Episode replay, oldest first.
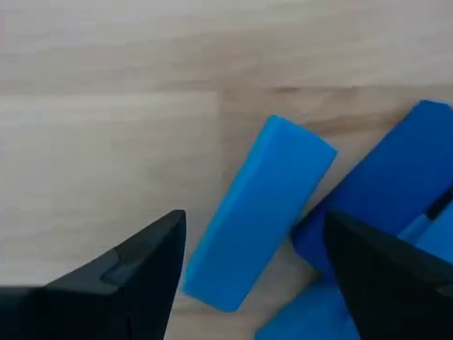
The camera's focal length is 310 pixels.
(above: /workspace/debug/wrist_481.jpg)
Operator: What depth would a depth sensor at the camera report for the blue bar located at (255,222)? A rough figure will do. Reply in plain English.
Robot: 4 inches.
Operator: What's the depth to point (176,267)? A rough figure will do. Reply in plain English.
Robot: Roughly 3 inches from the viewpoint.
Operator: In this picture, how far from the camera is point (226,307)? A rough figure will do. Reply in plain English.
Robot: About 5 inches from the camera.
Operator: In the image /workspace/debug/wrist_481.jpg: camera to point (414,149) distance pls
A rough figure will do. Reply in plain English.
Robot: 4 inches, roughly.
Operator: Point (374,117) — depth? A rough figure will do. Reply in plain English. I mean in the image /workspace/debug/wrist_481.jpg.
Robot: Roughly 4 inches from the viewpoint.
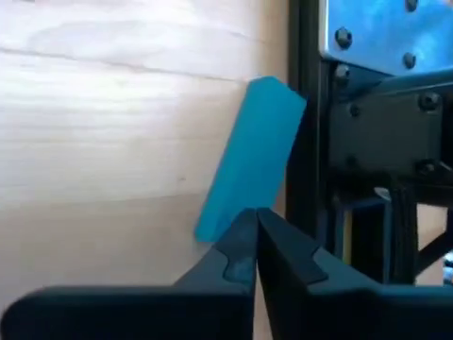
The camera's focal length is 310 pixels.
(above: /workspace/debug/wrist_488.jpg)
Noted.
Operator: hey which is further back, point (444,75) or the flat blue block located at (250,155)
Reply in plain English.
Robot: The flat blue block located at (250,155) is deeper.
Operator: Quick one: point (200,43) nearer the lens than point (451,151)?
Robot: no
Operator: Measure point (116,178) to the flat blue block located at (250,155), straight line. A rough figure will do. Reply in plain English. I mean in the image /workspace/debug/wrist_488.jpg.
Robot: It's about 2 inches.
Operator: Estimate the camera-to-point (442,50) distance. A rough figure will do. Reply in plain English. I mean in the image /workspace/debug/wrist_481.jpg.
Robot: Looks like 4 inches.
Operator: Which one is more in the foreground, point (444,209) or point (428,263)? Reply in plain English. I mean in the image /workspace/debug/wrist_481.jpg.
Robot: The nearer one is point (428,263).
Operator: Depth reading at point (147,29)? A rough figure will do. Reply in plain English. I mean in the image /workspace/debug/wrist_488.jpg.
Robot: Somewhere near 4 inches.
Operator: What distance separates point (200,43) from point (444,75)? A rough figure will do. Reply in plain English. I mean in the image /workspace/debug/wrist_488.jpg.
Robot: approx 3 inches
